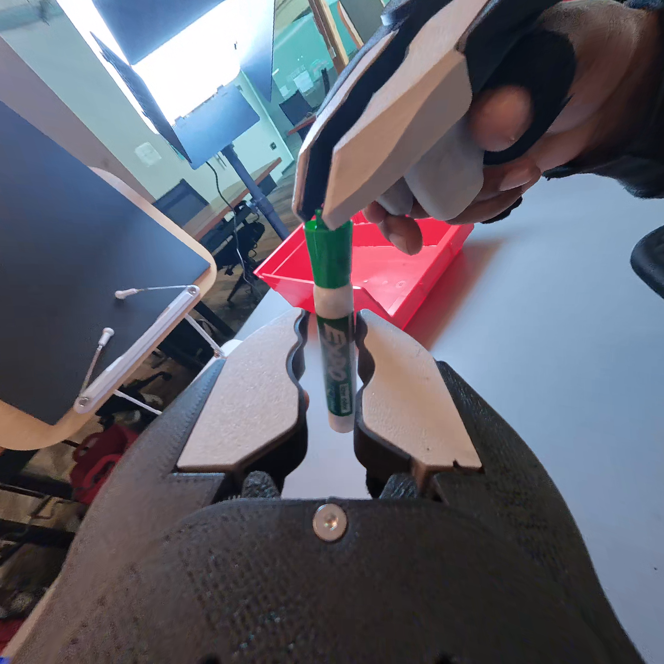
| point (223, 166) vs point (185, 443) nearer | point (185, 443) |
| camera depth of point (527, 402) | 25 centimetres |
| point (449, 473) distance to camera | 6 centimetres |
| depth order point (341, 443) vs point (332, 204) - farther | point (341, 443) |
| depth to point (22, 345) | 33 centimetres |
